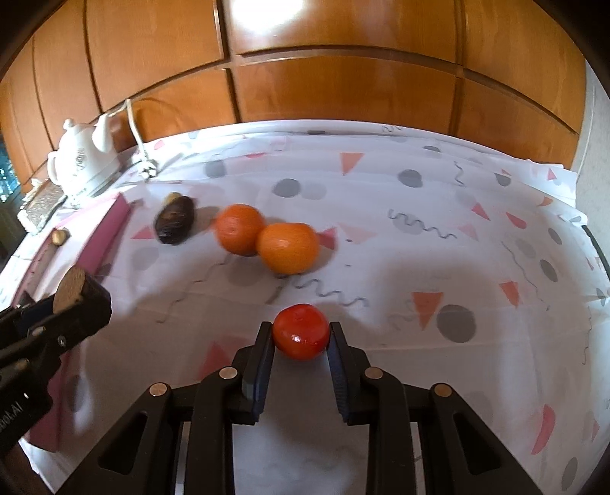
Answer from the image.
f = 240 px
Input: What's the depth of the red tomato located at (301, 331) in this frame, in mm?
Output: 103 millimeters
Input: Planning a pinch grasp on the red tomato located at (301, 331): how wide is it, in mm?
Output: 27 millimeters
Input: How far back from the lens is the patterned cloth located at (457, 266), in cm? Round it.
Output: 16 centimeters
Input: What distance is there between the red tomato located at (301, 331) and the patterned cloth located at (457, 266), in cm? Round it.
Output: 14 centimeters
